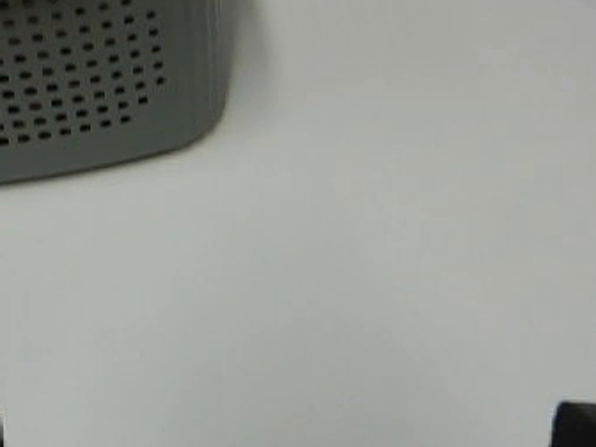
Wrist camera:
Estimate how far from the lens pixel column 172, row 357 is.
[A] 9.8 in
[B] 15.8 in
B

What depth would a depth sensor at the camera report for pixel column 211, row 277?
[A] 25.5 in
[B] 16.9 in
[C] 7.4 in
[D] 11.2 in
B

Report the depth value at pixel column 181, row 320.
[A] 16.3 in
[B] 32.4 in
A

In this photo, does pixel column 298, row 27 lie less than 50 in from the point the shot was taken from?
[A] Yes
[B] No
A

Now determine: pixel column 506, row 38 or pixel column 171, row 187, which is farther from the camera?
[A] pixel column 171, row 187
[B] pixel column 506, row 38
B

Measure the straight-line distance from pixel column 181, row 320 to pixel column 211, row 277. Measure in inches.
1.1 in

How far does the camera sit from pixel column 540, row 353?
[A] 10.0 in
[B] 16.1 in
B

